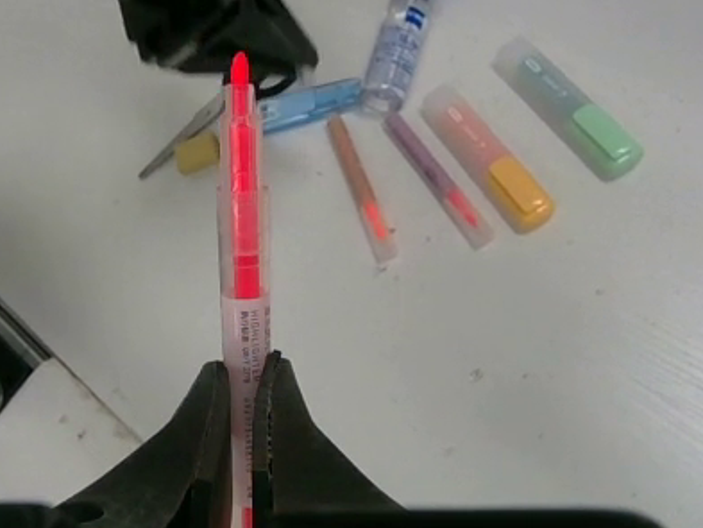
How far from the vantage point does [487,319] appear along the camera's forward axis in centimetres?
42.0

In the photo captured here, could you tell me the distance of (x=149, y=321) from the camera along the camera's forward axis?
18.92 inches

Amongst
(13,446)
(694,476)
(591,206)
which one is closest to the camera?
(694,476)

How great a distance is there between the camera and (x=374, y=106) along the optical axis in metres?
0.494

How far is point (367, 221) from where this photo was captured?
461 mm

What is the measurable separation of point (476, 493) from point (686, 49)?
0.297 metres

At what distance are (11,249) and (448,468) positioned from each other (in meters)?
0.376

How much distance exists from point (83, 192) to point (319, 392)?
26.1 cm

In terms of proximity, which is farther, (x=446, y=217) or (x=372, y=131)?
(x=372, y=131)

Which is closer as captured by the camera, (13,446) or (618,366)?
(618,366)

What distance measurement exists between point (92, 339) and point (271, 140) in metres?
0.192

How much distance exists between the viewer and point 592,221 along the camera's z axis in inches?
16.85

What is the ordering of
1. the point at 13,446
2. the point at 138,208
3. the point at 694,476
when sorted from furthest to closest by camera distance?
the point at 138,208 → the point at 13,446 → the point at 694,476

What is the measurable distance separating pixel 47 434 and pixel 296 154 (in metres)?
0.260

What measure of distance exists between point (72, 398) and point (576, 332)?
0.329 m

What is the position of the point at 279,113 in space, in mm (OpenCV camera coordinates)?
(-52, -106, 503)

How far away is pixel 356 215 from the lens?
47.0 centimetres

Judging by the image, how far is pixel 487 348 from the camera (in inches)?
16.31

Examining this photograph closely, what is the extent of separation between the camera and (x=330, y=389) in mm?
428

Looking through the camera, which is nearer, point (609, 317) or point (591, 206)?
point (609, 317)

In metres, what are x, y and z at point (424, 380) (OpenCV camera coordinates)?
(0.042, 0.068, 0.416)

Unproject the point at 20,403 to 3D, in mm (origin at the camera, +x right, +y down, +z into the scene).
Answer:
(-236, 100, 480)

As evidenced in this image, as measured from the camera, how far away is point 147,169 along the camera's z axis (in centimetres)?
53.0
